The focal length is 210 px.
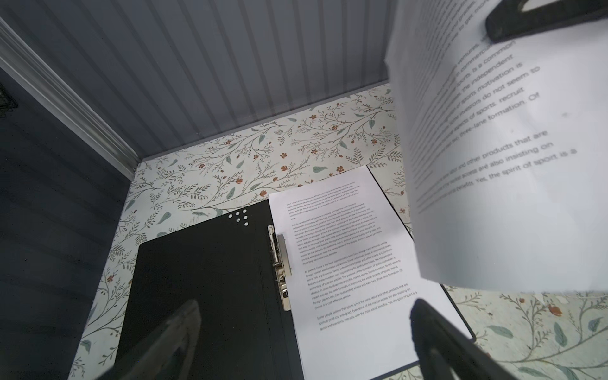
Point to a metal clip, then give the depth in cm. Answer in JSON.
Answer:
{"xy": [279, 260], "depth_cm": 35.5}

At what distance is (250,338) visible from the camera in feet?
0.99

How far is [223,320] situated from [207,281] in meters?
0.07

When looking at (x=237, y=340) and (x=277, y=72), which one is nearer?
(x=237, y=340)

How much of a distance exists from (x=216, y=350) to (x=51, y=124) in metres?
0.56

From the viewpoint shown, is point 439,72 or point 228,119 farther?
point 228,119

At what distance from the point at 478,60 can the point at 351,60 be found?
1.741 ft

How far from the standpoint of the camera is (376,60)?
60.7 centimetres

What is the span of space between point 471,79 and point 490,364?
140mm

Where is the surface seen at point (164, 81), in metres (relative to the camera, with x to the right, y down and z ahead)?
(-0.338, -0.245, 0.514)

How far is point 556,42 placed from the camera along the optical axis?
11.3cm

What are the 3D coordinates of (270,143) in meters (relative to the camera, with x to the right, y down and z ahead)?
(-0.087, -0.111, 0.546)

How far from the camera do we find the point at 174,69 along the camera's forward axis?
1.645 feet

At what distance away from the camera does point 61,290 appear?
0.38m

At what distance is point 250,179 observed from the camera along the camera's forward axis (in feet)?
1.60

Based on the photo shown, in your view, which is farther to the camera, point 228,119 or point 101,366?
point 228,119

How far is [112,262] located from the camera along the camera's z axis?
0.42m

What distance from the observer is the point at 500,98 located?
12.2 cm
